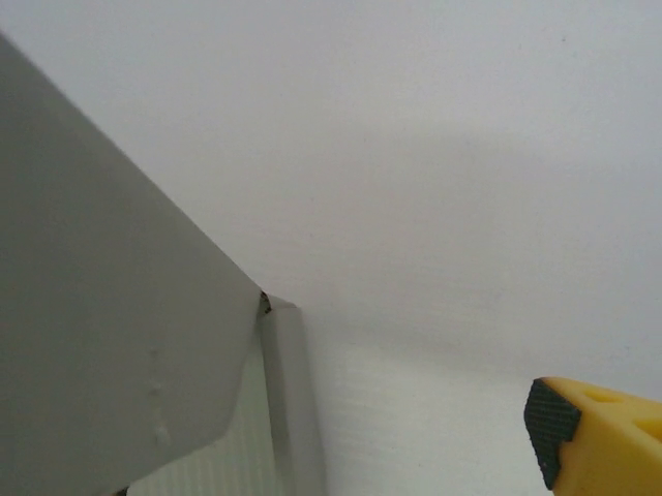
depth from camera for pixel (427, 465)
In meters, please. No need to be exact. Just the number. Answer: 0.15
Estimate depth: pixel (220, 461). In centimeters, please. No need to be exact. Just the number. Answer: 15
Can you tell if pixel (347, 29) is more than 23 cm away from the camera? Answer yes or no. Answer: no
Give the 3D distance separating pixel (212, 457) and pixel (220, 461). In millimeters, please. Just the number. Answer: 4
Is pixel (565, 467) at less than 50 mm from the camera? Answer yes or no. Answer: no
